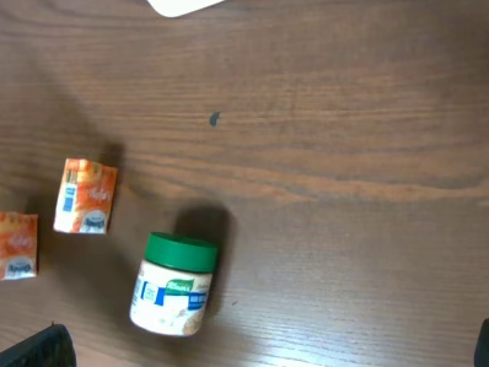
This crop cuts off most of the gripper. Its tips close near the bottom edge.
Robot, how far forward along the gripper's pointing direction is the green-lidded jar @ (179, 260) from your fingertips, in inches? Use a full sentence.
Only counting the approach direction, the green-lidded jar @ (179, 260) is forward of the fingertip plane by 8.9 inches.
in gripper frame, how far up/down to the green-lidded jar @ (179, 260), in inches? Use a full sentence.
The up/down offset of the green-lidded jar @ (179, 260) from the tool axis, in the tool frame, is 4.4 inches down.
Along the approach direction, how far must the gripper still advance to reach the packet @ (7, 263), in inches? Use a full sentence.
Looking down the gripper's axis, the fingertips are behind the packet @ (7, 263) by 11.6 inches.
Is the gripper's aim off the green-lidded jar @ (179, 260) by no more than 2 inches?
No
